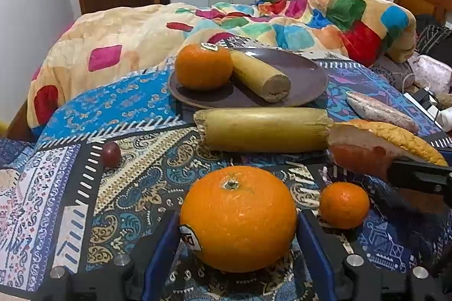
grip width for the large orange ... 5.7cm.
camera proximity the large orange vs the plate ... The large orange.
